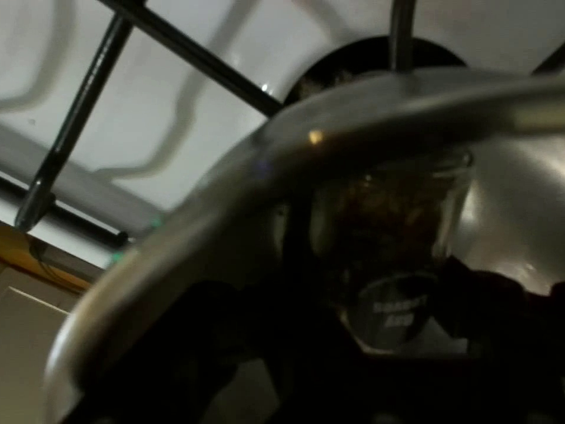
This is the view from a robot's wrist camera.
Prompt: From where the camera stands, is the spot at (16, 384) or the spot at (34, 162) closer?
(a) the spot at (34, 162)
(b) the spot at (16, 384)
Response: a

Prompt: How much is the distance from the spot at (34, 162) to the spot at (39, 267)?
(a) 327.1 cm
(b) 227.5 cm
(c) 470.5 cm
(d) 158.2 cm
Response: d

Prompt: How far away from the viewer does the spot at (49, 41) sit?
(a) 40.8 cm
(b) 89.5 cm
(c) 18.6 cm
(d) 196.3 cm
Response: c

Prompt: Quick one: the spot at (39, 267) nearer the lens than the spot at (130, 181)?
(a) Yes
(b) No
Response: b

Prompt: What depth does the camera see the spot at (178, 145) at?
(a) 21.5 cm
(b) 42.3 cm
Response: a

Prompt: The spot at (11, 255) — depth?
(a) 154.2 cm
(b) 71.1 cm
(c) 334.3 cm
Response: a

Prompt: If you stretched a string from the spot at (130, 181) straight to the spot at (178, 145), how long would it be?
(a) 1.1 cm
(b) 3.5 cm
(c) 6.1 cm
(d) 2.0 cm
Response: b

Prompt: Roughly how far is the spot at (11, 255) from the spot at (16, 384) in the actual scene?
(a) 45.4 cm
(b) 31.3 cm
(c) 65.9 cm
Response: a

